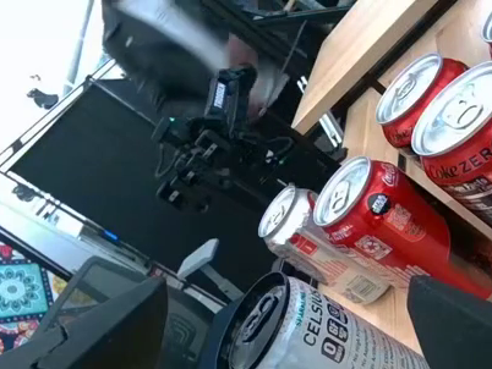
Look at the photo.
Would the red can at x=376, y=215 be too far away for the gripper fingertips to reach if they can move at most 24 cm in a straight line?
no
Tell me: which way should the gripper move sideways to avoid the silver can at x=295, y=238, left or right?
left
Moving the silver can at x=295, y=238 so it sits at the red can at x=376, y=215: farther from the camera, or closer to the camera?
closer
